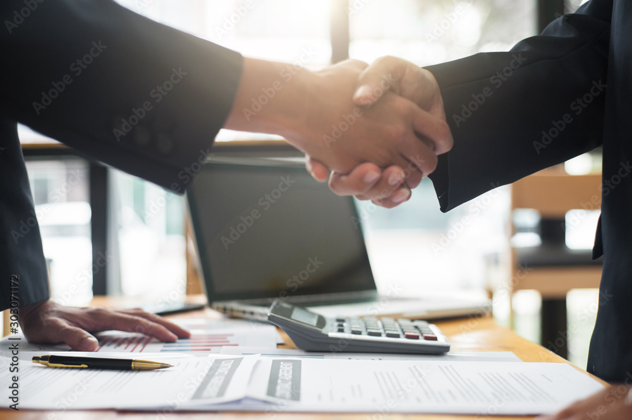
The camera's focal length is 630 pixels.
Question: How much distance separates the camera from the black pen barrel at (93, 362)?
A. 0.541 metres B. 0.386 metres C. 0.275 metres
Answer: A. 0.541 metres

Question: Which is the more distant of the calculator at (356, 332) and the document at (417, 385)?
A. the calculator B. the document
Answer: A. the calculator

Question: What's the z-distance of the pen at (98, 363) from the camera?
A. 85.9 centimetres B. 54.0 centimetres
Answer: B. 54.0 centimetres

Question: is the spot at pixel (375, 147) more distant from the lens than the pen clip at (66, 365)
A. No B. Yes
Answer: B. Yes

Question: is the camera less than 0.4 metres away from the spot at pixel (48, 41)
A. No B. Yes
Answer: A. No

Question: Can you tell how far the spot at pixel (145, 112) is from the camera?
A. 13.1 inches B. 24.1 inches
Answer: B. 24.1 inches

